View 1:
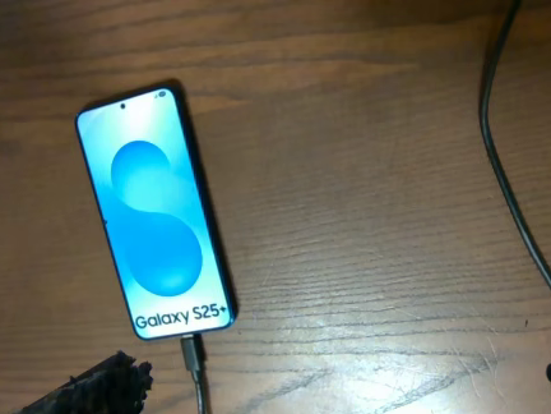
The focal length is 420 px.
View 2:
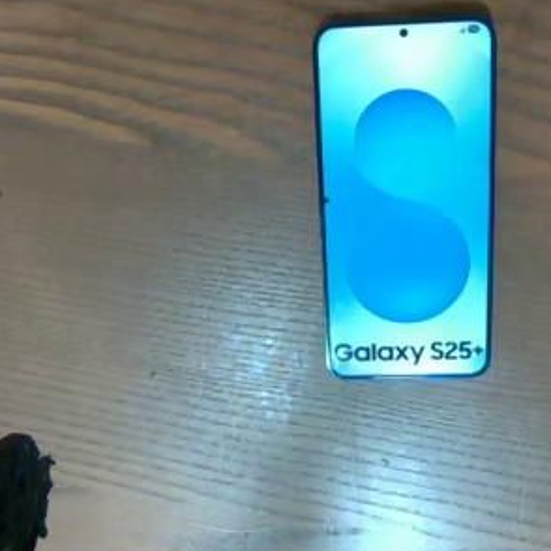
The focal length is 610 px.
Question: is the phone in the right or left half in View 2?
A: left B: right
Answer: B: right

